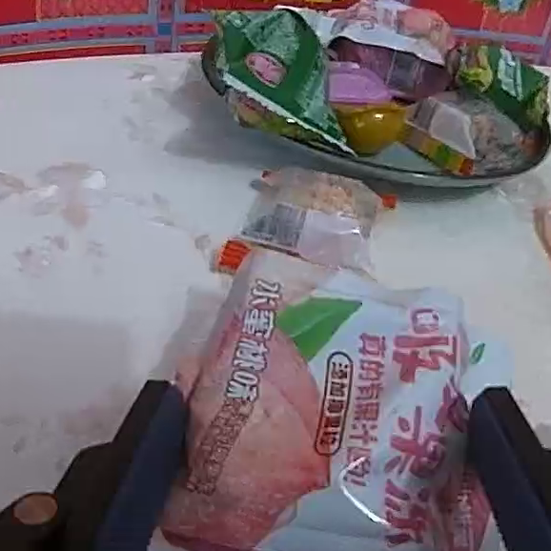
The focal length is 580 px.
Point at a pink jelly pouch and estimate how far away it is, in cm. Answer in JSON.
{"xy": [328, 418], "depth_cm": 11.2}
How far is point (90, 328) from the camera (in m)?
0.157
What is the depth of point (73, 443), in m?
0.130
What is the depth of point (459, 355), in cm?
12.4
